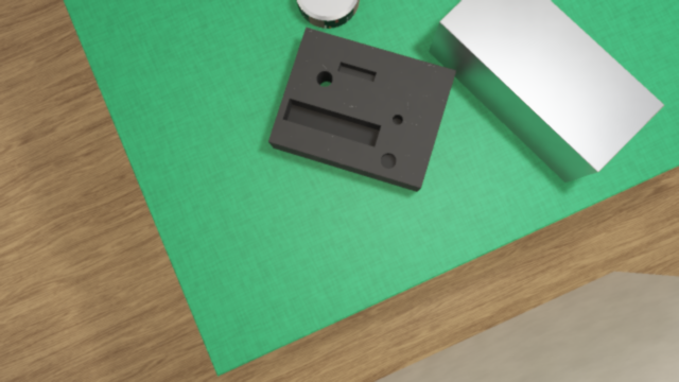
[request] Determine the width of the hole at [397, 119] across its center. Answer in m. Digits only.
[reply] 0.013
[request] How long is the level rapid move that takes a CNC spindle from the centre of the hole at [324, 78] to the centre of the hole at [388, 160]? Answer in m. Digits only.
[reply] 0.132
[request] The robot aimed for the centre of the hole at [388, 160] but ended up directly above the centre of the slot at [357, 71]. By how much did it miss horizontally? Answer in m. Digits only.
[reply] 0.120
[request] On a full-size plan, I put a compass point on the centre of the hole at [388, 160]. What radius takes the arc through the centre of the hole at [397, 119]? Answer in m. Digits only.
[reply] 0.053
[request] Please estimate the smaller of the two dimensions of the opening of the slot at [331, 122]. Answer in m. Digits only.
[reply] 0.028
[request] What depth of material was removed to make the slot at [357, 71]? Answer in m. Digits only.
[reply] 0.016
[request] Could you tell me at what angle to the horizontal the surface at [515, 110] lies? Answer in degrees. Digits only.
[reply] 90
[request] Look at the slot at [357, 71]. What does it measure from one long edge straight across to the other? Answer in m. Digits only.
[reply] 0.013
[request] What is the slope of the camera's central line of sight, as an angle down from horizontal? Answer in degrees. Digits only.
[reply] 84
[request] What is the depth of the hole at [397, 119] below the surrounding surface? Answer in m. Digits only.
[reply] 0.021
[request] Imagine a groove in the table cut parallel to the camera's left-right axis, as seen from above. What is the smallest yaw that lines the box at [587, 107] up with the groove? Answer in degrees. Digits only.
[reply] 46
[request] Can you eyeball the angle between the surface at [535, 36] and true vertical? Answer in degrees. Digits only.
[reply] 90
